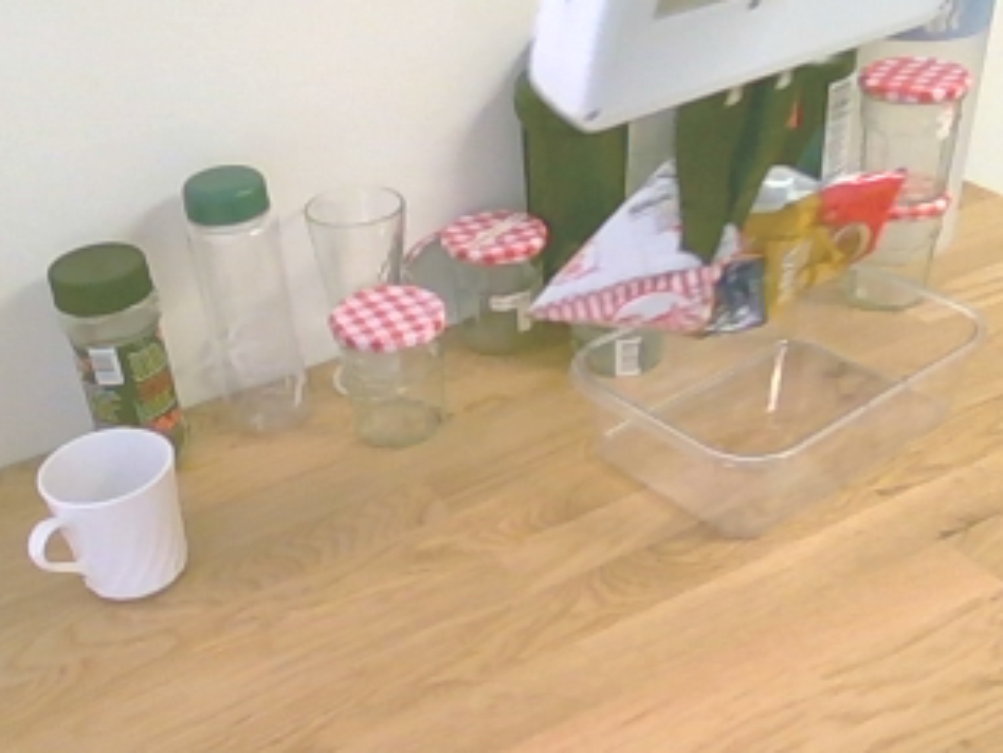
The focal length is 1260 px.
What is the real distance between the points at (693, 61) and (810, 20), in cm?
6.0
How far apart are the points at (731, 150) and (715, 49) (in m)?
0.064
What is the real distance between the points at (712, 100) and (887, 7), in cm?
8.3
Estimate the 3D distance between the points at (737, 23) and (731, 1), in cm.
1.1
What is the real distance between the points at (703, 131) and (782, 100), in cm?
3.6
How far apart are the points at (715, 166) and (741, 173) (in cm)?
1.6
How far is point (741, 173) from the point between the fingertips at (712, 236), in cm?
4.3
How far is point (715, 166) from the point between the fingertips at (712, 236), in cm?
5.1
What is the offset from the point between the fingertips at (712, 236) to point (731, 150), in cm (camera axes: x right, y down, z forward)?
-0.1, -2.6, -5.1
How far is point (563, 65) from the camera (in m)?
0.467
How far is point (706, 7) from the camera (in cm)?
46.6
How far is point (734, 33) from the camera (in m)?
0.483
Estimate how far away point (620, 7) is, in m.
0.443
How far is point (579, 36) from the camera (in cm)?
45.4
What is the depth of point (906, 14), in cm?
53.2
